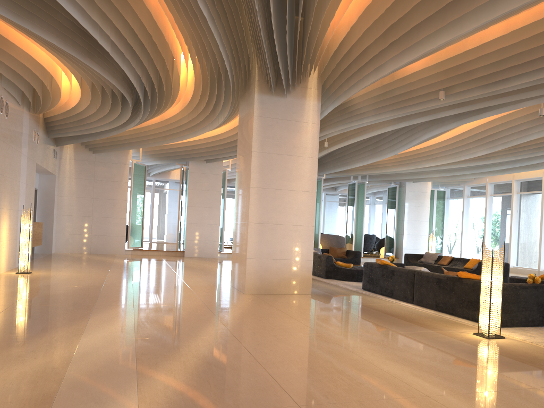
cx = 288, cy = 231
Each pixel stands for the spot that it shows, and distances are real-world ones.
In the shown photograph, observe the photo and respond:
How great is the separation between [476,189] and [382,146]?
8.12m

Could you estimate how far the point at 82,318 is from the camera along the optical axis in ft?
18.0

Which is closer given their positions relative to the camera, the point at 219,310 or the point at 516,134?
the point at 219,310

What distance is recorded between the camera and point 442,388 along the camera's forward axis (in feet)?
11.8

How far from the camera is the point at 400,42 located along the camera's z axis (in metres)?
6.25

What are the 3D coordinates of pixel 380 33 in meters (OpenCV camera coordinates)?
(1.20, -2.58, 6.14)

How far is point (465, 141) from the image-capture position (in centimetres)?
1284

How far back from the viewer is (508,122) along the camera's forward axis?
10.8m

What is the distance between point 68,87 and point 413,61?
8.39 m

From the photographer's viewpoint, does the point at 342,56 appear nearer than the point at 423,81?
Yes

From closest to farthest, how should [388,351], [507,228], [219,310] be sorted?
[388,351] < [219,310] < [507,228]

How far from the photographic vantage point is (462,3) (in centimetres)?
513

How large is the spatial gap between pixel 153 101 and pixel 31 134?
333 cm

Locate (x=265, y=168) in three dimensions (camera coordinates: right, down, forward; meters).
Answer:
(-0.41, -1.10, 8.32)

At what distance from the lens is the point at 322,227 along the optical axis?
89.0 feet

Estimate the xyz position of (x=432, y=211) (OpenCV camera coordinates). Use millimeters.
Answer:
(6524, -881, 21286)

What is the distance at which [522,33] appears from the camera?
625cm

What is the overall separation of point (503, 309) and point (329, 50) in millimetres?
4681

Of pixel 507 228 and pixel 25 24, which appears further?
pixel 507 228

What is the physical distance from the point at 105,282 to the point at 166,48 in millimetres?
4359

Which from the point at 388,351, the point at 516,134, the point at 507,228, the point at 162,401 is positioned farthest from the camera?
the point at 507,228

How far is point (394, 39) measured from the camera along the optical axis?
6.07 meters

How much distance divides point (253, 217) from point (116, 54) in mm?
3311
